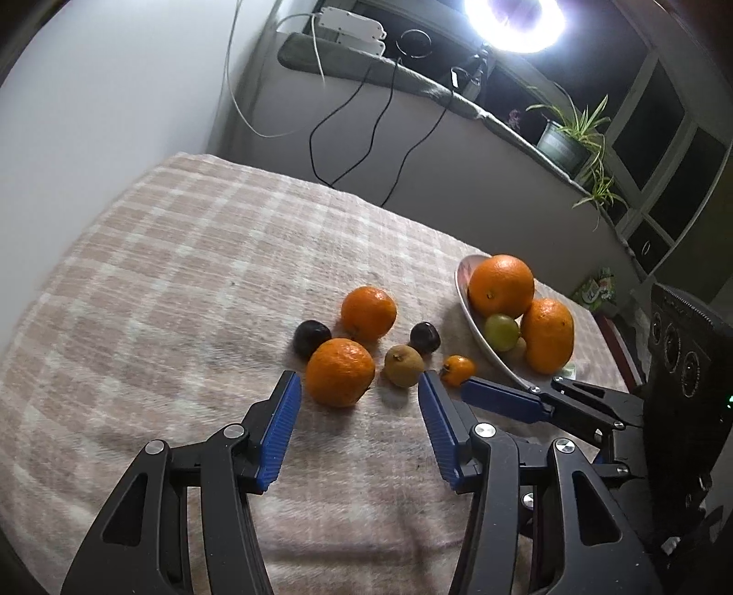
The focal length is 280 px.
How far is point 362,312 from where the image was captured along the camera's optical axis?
0.597 feet

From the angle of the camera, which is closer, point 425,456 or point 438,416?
point 438,416

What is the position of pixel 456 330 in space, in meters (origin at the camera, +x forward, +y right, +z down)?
(0.246, 0.086, 0.023)

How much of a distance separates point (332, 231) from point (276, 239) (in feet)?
0.196

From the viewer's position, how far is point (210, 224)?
210 mm

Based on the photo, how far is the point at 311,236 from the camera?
0.824 feet

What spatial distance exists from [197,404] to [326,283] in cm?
13.4

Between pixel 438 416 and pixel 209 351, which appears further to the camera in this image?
pixel 209 351

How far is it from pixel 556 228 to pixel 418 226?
0.583 metres

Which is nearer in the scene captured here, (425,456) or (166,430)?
(166,430)

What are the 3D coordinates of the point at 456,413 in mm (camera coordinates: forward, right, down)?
(86, 32, 37)

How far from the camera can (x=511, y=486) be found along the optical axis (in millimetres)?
52

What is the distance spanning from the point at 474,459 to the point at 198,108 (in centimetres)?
48.7

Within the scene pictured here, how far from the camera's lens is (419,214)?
646mm

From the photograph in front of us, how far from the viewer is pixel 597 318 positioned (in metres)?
0.758

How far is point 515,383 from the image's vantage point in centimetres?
22.7

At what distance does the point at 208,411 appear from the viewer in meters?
0.122

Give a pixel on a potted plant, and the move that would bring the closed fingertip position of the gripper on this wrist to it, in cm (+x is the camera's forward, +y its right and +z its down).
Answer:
(568, 137), offset (36.4, 55.1, -48.0)

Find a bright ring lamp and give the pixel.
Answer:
(512, 18)
